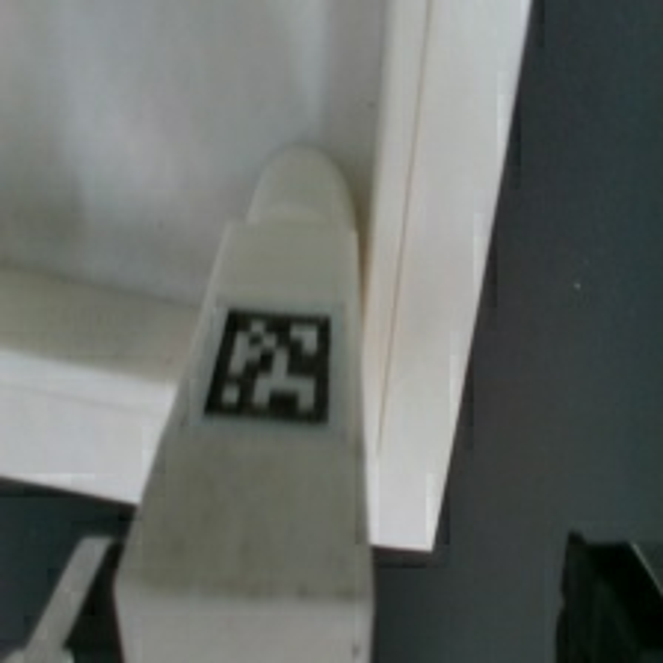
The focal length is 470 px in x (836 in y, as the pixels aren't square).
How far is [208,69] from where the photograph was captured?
0.441ft

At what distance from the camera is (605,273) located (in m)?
0.15

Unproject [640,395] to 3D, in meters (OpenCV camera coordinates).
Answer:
(0.107, 0.014, 0.164)

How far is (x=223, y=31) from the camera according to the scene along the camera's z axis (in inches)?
5.17

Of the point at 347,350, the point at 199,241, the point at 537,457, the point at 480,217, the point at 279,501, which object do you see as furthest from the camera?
the point at 537,457

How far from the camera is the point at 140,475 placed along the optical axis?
14.3 centimetres

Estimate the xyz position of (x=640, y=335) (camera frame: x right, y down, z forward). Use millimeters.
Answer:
(102, 2, 157)

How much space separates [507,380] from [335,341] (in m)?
0.10

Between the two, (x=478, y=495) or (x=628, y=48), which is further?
(x=478, y=495)

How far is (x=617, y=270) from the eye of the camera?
0.15 meters

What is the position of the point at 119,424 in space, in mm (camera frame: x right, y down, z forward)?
(-64, 16, 138)

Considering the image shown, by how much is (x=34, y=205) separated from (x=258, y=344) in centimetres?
10.4

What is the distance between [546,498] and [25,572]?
21.4cm

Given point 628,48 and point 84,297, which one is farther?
point 84,297

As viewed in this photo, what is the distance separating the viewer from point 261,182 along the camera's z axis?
0.450 feet

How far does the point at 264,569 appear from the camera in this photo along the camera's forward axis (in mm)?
61

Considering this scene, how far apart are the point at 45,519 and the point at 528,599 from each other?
19.8cm

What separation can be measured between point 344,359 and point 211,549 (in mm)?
33

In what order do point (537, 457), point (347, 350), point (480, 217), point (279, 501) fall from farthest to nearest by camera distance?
point (537, 457) → point (480, 217) → point (347, 350) → point (279, 501)

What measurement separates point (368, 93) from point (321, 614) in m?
0.10

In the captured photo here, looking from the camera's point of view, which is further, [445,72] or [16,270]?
[16,270]

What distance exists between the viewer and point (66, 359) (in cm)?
13.5

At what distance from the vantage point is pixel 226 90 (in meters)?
0.14
